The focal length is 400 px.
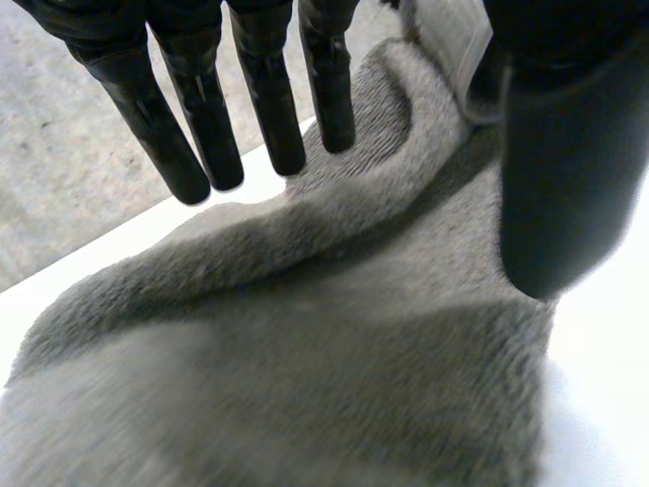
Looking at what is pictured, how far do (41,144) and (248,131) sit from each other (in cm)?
34.3

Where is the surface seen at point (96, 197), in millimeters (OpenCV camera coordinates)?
(-340, -74, 589)

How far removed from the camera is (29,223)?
533 mm

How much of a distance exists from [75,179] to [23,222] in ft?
0.29

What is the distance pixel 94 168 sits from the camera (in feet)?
1.92

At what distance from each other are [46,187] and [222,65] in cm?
36.4

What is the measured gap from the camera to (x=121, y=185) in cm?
61.2

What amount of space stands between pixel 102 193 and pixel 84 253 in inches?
4.00

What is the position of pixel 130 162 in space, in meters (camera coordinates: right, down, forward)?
(-0.305, -0.132, 0.620)

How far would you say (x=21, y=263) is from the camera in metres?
0.53

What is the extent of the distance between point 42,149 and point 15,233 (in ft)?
0.39

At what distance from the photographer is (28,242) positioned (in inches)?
21.00

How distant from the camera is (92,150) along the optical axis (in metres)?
0.58

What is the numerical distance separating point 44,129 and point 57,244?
15.8cm

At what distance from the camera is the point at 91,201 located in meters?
0.58

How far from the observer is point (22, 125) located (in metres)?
0.52

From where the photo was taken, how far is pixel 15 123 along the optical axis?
20.39 inches

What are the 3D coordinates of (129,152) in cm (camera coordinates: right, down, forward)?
(-30.6, -14.7, 61.8)
